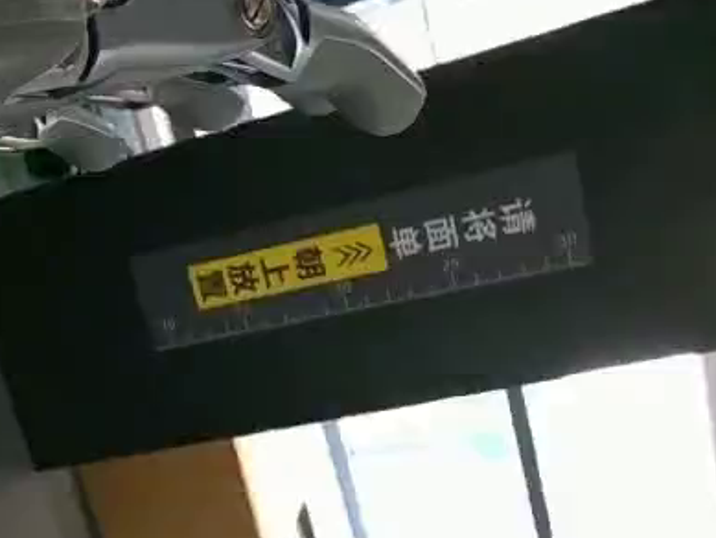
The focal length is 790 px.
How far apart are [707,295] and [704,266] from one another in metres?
0.01

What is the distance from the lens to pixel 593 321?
36.4 centimetres

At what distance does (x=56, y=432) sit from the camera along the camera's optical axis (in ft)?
1.35

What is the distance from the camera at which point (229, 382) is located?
392 millimetres

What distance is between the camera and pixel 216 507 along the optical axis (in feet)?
1.65

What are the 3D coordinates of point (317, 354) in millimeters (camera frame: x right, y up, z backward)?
(-21, -42, -384)

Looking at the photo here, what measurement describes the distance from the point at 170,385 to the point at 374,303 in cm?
11.4

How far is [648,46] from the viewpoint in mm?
346

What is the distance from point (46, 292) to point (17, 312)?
2.3 cm

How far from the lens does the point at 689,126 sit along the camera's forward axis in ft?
1.14

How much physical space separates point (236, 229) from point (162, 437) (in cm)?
11.9

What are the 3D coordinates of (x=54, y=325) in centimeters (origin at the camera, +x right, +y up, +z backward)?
(-16.2, -2.9, -40.0)

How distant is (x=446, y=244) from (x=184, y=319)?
0.434ft

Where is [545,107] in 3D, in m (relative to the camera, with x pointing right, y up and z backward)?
(0.076, 0.067, -0.354)

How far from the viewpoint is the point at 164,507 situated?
49.4 centimetres

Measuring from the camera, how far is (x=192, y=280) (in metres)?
0.39

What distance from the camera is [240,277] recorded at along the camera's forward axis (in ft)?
1.25
